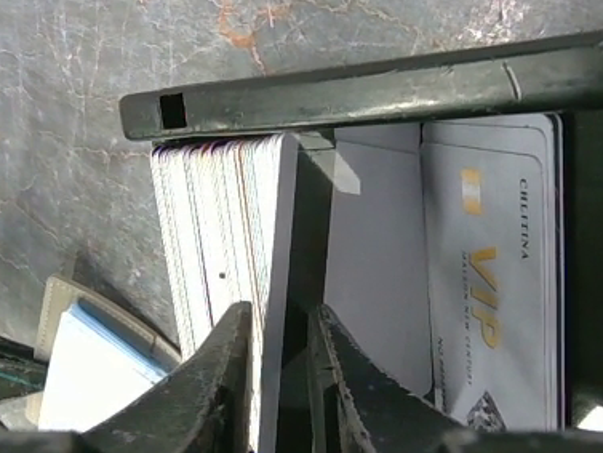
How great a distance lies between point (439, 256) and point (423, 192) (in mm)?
19

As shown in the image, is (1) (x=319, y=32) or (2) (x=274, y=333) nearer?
(2) (x=274, y=333)

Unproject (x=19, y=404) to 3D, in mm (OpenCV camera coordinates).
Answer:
(-167, 105, 364)

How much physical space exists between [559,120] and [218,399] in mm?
105

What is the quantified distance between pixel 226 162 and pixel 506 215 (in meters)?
0.072

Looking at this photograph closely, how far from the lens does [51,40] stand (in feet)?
0.877

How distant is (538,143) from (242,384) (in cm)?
9.1

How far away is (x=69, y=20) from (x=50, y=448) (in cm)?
25.7

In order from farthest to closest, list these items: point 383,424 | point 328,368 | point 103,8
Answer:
point 103,8
point 328,368
point 383,424

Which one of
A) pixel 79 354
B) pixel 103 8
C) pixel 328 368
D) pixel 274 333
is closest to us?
pixel 328 368

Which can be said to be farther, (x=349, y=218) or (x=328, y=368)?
(x=349, y=218)

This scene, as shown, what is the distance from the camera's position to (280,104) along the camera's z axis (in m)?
0.132

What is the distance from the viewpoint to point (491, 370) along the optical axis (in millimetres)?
172

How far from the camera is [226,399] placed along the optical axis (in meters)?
0.091

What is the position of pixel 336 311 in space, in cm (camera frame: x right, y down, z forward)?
(0.9, 2.1, 15.6)

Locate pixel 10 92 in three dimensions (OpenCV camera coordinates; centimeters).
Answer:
(-13.8, -6.4, 29.4)

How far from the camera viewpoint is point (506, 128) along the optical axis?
5.96 inches

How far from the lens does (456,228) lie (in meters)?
0.171

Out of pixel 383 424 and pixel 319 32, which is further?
pixel 319 32

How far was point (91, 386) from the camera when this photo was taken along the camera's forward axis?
280mm

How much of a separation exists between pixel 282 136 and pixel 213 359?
2.12 inches

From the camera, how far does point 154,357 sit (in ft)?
0.881

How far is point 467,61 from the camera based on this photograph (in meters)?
0.102
